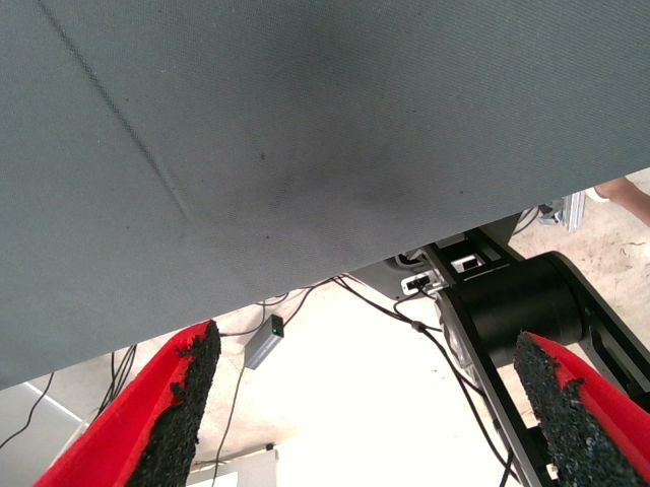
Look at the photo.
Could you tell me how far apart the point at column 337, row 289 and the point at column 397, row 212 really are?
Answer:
120.1 cm
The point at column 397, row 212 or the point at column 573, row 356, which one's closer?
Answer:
The point at column 573, row 356
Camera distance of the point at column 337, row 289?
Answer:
140.2 cm
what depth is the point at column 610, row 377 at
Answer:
46.1 cm
